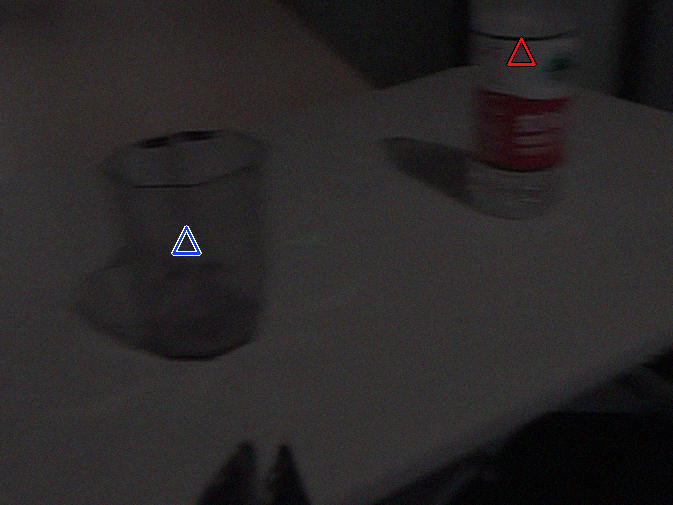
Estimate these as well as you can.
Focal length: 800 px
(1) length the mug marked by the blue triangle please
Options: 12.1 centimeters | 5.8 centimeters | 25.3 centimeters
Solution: 12.1 centimeters
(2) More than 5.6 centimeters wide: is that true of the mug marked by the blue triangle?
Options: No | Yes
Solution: Yes
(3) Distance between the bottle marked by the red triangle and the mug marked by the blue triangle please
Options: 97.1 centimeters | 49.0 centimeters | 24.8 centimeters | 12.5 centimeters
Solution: 24.8 centimeters
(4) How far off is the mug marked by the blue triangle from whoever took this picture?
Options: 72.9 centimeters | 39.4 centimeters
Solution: 39.4 centimeters
